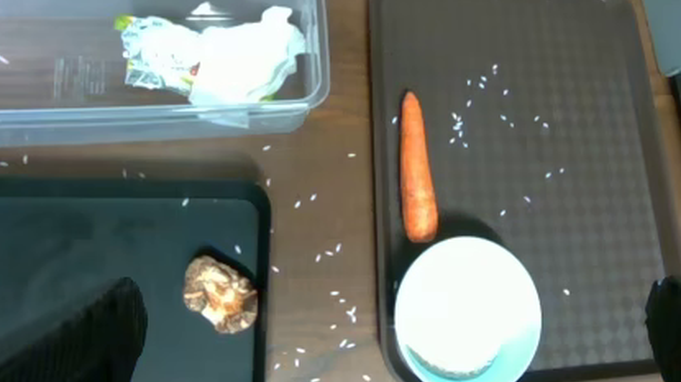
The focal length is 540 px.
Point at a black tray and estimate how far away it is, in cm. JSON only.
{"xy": [463, 17], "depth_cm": 55.3}
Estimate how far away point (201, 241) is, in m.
0.431
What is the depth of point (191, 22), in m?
0.482
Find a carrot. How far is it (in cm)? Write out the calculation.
Position in the image: (415, 171)
Endpoints: (410, 92), (422, 241)
Size in pixels = sqrt((422 - 410)**2 + (241 - 92)**2) = 149 px
Real size ~ 13.6 cm
Depth = focal length * real size / size in pixels = 540 * 13.6 / 149 = 49.3 cm
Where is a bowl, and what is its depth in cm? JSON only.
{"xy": [466, 297], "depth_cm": 44.6}
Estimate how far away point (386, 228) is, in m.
0.467
